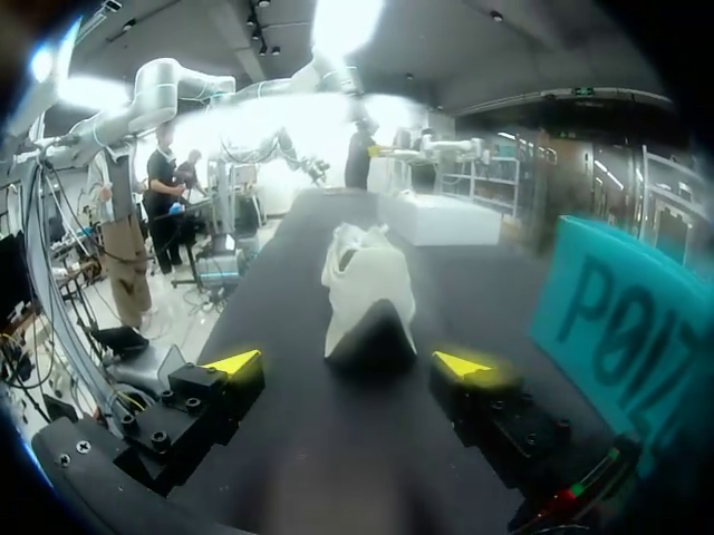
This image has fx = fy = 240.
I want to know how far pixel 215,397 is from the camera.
6.3 centimeters
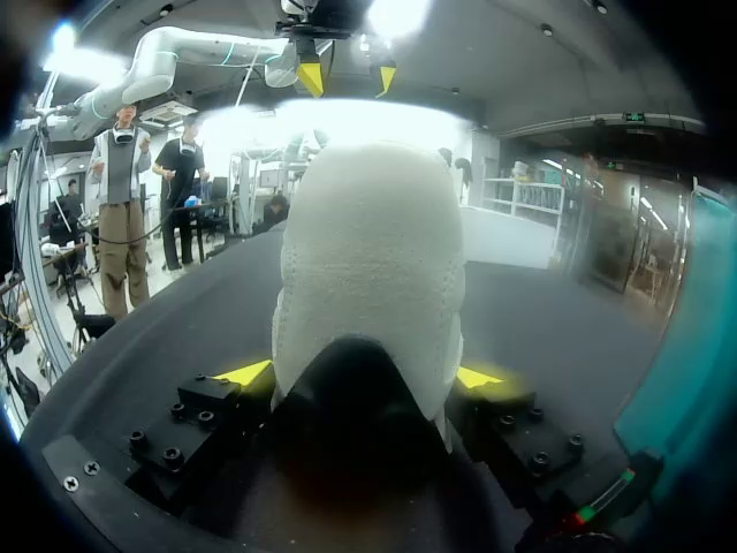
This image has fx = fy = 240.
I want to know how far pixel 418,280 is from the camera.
6.7 centimeters
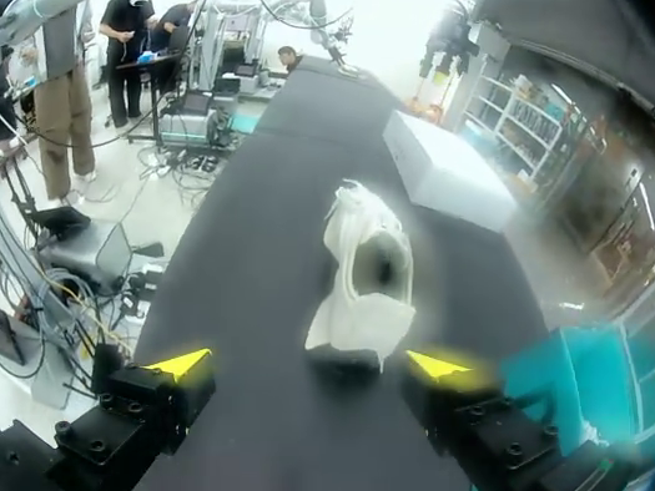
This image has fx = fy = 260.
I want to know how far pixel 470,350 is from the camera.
32.3 centimeters
